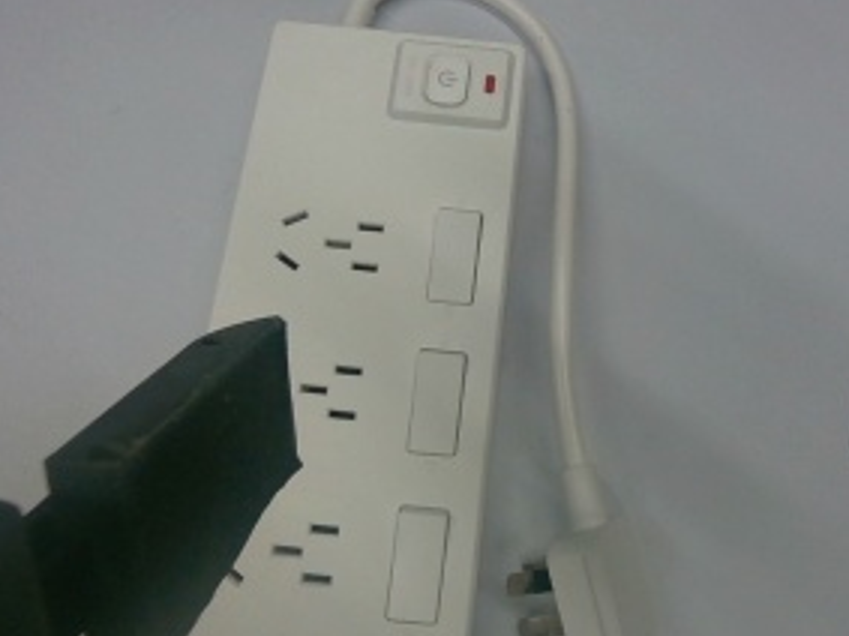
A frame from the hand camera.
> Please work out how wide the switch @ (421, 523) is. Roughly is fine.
13 millimetres
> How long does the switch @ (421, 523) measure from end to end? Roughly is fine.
29 millimetres
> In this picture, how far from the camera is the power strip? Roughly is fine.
198 millimetres
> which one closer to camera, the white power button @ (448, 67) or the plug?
the plug
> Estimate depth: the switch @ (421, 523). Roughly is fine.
175 millimetres
